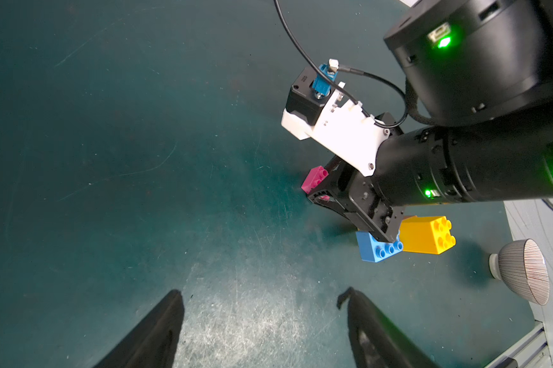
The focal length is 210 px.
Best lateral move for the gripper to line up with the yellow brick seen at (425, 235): right.
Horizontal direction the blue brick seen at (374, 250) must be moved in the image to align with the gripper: left.
